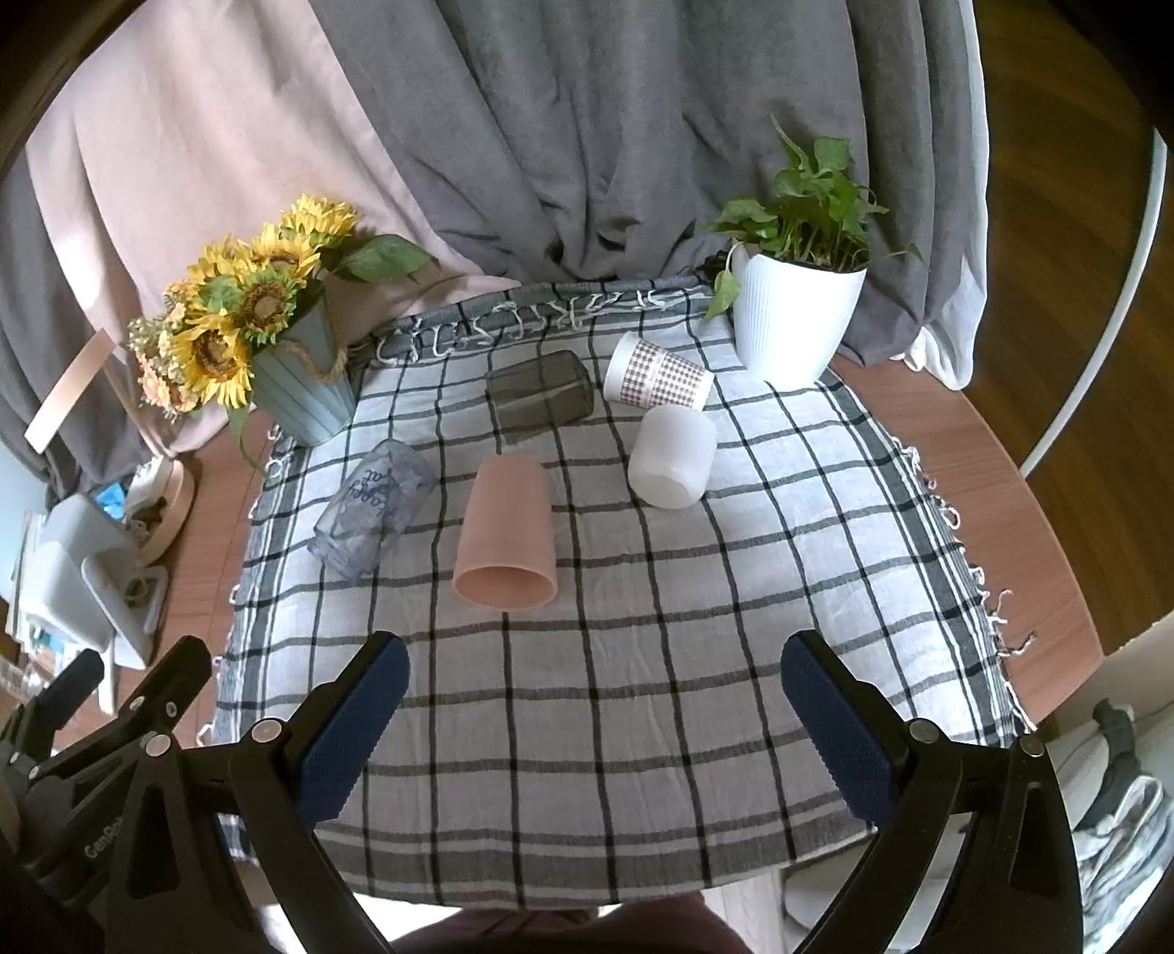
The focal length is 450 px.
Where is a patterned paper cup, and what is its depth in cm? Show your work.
Position in the image: (646, 376)
Opposite edges: (611, 361), (703, 407)
Size in pixels = √((703 − 611)² + (407 − 361)²) = 103 px
Physical size ≈ 9.5 cm
Distance from the camera = focal length × physical size ÷ size in pixels = 450 × 9.5 ÷ 103 = 41.5 cm
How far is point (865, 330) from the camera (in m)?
0.46
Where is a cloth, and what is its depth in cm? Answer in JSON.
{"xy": [609, 743], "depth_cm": 27.6}
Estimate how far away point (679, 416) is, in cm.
35.5
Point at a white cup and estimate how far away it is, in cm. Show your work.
Position in the image: (674, 448)
Opposite edges: (658, 507), (686, 407)
Size in pixels = √((686 − 658)² + (507 − 407)²) = 104 px
Physical size ≈ 8.5 cm
Distance from the camera = focal length × physical size ÷ size in pixels = 450 × 8.5 ÷ 104 = 36.8 cm
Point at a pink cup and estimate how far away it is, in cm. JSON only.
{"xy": [519, 528], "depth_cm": 30.7}
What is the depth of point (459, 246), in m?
0.52
